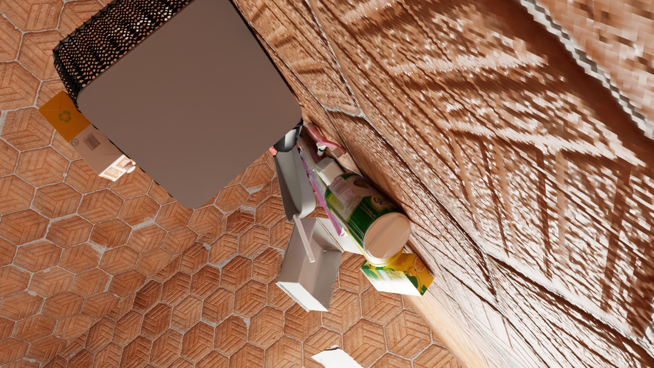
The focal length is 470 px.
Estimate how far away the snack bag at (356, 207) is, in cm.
84.4
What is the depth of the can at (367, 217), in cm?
61.7
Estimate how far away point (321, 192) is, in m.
0.914
